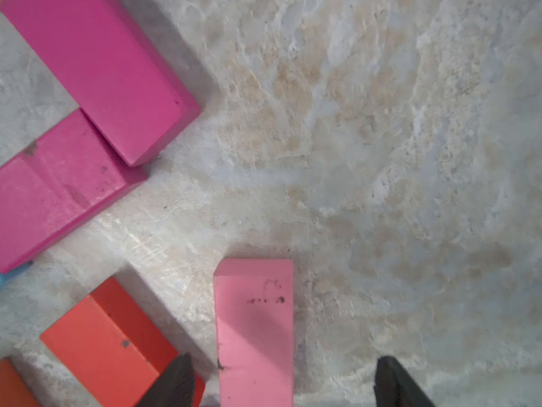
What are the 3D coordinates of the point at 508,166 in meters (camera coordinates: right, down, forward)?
(0.088, -0.013, 0.111)

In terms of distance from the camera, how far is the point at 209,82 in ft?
0.377

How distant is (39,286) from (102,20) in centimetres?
10.4

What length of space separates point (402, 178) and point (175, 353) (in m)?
0.114

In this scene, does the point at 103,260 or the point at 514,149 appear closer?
the point at 514,149

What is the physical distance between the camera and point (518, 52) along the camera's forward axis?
103 mm

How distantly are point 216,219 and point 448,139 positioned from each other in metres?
0.092

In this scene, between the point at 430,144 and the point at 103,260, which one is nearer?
the point at 430,144

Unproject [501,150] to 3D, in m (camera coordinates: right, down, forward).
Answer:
(0.085, -0.018, 0.110)

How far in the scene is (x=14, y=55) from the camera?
12.0 centimetres

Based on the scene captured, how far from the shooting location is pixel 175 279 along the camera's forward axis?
0.133 m

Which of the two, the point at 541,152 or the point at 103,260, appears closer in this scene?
the point at 541,152

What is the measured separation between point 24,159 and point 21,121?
0.022m

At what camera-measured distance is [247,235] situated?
12.6cm

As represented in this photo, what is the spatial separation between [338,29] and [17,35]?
4.55 inches

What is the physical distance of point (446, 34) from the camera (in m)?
0.104

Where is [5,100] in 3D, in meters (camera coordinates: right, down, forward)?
(-0.099, -0.036, 0.124)

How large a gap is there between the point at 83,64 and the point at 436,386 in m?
0.177

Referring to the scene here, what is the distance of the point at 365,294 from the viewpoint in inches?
5.00

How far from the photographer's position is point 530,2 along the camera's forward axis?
99mm

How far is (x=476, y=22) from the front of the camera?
0.336ft
